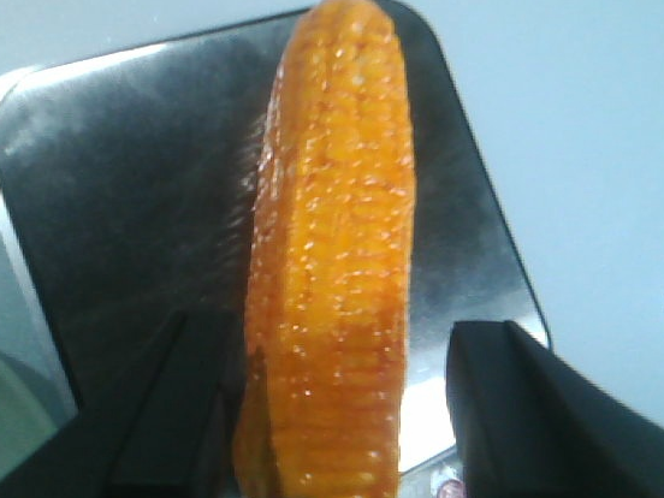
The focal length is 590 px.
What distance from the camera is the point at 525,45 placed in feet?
0.813

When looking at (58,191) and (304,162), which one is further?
(58,191)

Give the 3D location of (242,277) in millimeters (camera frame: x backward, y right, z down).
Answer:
(-166, -25, 8)

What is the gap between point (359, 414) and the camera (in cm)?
12.8

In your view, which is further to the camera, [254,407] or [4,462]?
[4,462]

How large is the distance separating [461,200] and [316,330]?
81 millimetres

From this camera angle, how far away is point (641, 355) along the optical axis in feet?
0.803

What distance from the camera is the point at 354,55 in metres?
0.143

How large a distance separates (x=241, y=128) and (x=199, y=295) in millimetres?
49

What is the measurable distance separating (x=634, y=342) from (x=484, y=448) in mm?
191

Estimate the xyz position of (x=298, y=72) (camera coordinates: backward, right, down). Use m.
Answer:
(-0.143, -0.008, -0.043)

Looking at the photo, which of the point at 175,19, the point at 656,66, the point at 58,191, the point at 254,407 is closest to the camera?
the point at 254,407

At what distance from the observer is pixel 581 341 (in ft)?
0.780

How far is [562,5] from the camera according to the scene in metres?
0.255

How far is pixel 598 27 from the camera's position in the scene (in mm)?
259

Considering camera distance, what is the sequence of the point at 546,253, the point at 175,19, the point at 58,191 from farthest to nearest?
the point at 546,253
the point at 175,19
the point at 58,191

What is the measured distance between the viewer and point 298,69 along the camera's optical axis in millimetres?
144

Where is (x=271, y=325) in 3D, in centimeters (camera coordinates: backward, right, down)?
(-13.0, -1.3, 1.7)

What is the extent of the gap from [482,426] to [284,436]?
0.051 m

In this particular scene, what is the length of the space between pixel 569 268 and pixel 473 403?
16.6 centimetres

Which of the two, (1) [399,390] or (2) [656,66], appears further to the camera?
(2) [656,66]

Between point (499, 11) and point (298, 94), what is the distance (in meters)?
0.146

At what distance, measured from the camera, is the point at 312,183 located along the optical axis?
135 mm
